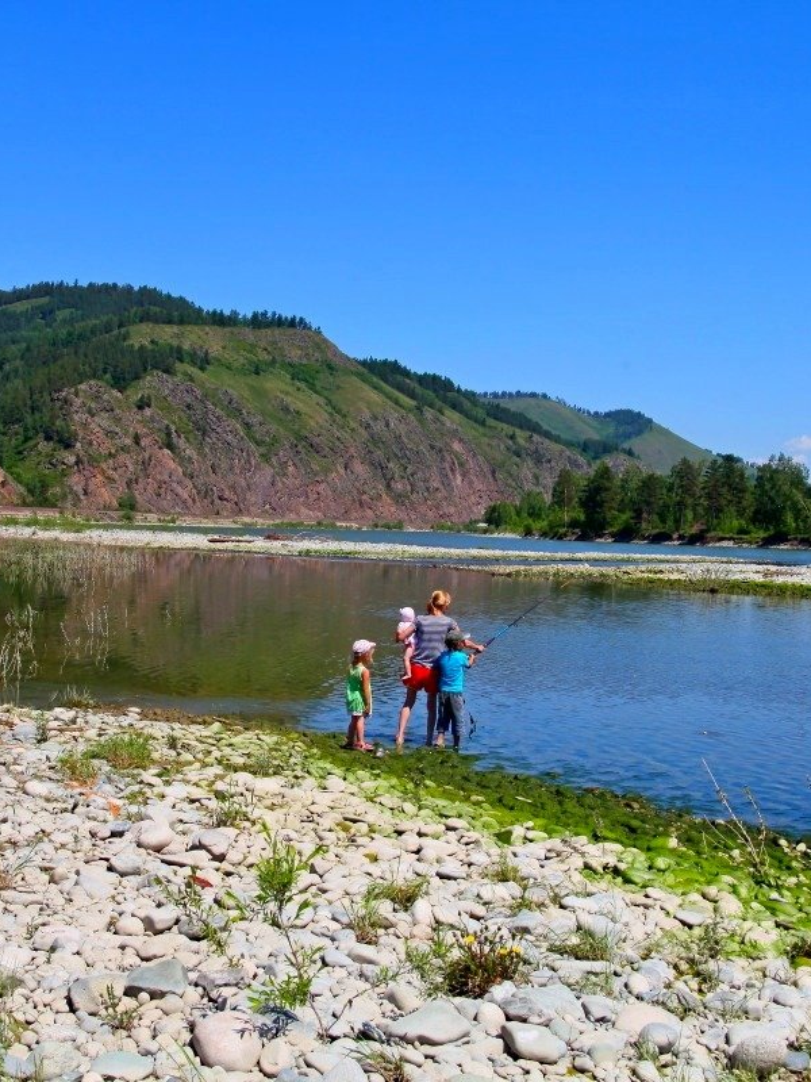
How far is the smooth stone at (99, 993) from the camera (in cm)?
643.8
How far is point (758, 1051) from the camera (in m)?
6.273
